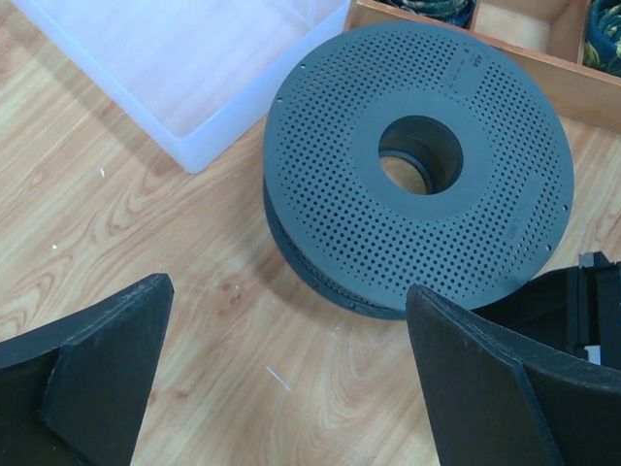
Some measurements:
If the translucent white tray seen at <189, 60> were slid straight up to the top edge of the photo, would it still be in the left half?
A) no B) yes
B) yes
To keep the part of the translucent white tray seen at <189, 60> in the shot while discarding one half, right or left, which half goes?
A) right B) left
A) right
